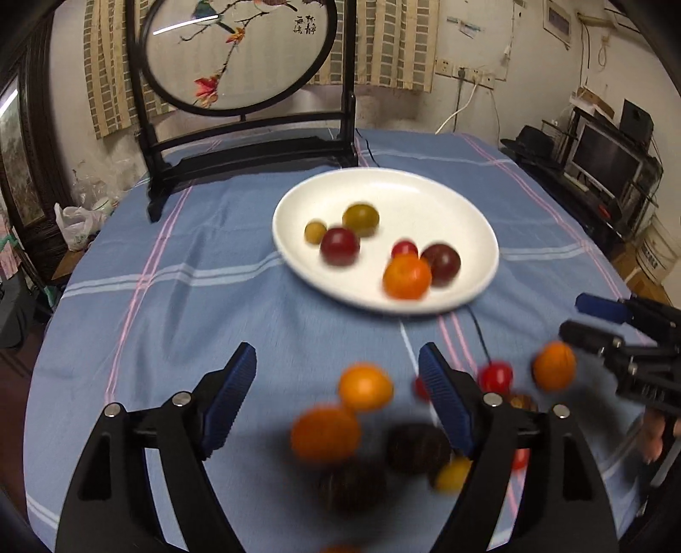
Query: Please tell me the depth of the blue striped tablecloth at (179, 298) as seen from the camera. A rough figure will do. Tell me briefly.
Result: 232 mm from the camera.
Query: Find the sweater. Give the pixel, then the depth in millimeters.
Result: I'd need a view that shows the sweater, and this one doesn't.
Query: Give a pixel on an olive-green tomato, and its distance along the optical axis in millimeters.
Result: (361, 219), 278 mm
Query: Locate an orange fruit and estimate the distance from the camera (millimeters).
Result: (407, 277), 211 mm
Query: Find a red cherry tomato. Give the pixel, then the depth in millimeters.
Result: (495, 377), 164 mm
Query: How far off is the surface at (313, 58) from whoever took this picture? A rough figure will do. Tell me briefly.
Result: 289 mm from the camera.
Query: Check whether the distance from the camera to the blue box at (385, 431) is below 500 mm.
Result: I can't find the blue box in this picture.
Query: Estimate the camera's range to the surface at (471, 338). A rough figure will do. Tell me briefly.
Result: I'd say 210 mm.
